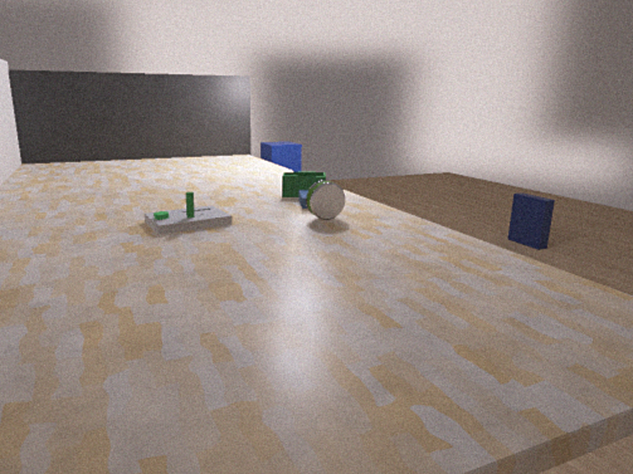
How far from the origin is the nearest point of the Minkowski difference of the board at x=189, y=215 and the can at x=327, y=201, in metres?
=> About 0.169 m.
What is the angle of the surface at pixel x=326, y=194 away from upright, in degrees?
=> About 0 deg.
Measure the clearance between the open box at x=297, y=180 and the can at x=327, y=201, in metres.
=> About 0.192 m.
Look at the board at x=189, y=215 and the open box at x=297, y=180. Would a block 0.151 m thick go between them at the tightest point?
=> Yes.
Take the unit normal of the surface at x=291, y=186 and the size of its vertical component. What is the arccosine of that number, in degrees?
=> About 90 deg.
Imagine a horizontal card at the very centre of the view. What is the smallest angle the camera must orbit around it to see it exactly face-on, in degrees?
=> About 73 deg.
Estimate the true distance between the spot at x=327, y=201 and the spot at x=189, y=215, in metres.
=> About 0.300 m.
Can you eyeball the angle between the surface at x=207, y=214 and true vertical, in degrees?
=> About 88 deg.
